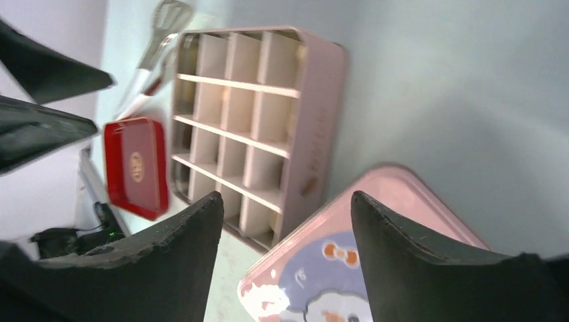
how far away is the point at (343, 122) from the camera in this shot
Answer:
245 millimeters
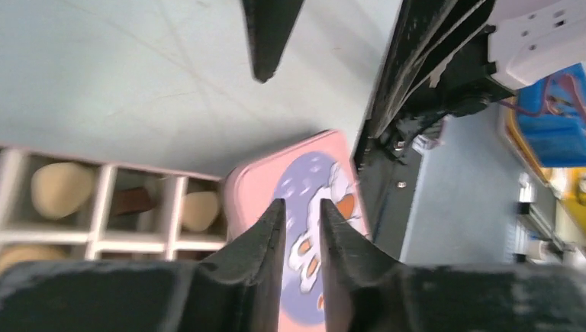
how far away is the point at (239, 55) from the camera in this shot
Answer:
329 millimeters
